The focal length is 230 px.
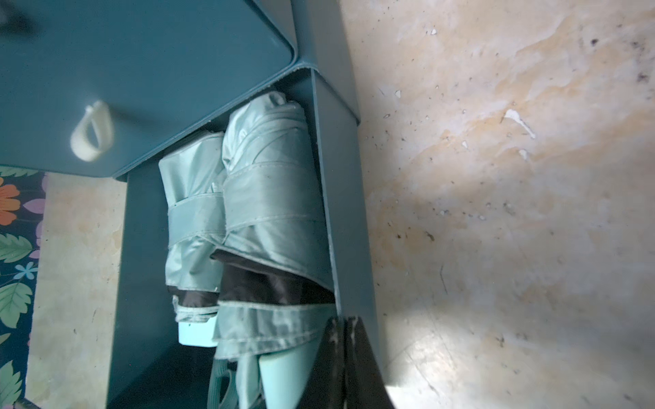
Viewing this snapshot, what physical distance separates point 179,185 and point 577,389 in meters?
0.243

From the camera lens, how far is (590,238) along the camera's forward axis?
0.111 meters

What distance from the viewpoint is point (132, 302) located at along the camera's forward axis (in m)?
0.172

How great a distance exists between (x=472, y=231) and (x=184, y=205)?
0.594 feet

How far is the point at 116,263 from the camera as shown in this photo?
335mm

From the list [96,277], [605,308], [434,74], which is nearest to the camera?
[605,308]

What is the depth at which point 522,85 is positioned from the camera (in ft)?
0.424

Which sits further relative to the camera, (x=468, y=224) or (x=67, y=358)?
(x=67, y=358)

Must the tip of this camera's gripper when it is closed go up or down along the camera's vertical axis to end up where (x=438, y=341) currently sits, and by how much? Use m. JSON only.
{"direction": "down", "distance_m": 0.027}

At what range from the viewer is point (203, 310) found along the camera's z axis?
0.480ft

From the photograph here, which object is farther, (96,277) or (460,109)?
(96,277)

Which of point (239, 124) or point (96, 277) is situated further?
point (96, 277)

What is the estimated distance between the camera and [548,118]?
123mm

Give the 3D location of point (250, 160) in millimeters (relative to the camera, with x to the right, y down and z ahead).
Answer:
(-43, -19, 115)

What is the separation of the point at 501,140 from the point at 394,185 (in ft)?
0.211

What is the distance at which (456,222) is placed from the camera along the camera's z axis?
13.7 cm

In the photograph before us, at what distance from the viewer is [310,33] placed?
10.4cm

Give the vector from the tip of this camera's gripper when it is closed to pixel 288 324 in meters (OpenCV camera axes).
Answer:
(-0.022, 0.002, 0.008)

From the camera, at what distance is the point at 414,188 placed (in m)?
0.150

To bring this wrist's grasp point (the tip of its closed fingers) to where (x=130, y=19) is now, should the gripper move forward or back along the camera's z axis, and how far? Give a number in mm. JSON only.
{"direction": "back", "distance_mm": 19}

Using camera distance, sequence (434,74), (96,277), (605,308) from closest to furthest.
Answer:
(605,308) < (434,74) < (96,277)

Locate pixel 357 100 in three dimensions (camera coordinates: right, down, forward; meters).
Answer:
(0.016, -0.070, 0.174)

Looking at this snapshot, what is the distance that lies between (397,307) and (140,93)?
175 mm

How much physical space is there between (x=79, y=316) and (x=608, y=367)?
62.2cm

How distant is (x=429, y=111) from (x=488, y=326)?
0.405 ft

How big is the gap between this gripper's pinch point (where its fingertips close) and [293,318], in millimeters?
22

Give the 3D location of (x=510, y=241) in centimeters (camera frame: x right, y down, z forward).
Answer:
(9.5, 2.1, 12.5)
